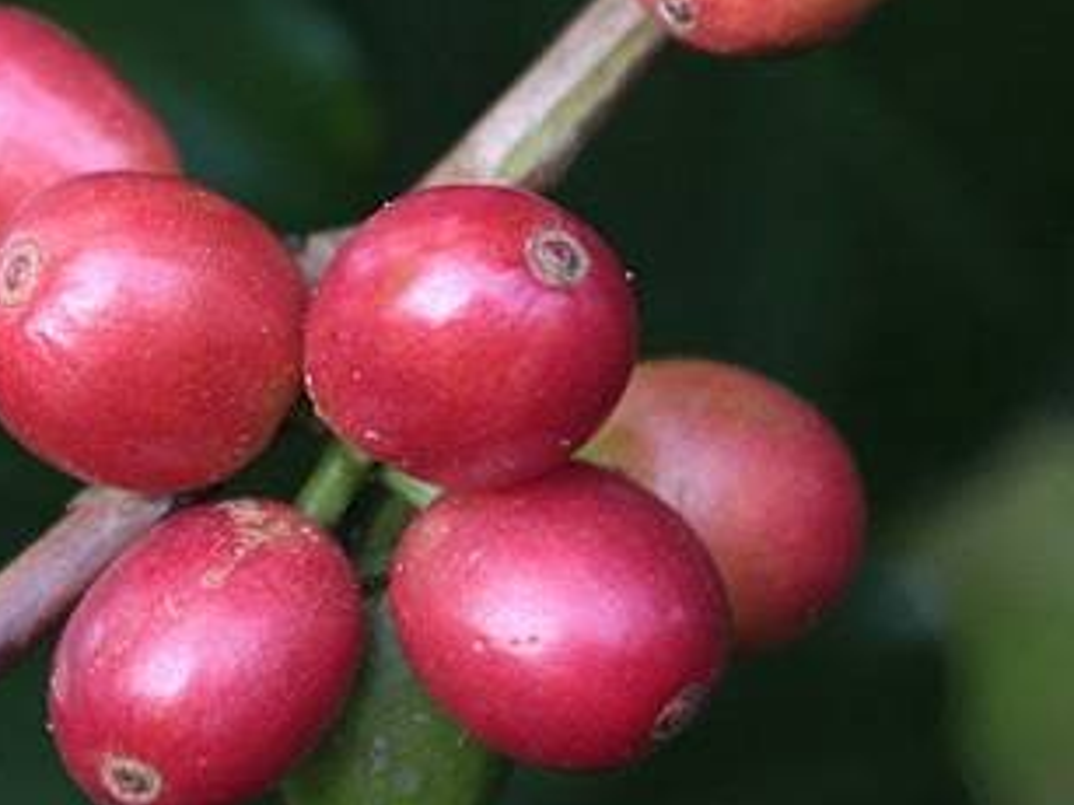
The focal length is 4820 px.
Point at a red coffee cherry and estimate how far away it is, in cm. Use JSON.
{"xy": [561, 617], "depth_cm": 18.5}
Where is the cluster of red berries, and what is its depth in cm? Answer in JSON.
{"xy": [397, 379], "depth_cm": 18.3}
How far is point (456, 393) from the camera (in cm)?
18.3
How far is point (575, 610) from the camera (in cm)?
18.5
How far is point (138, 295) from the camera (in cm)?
18.6
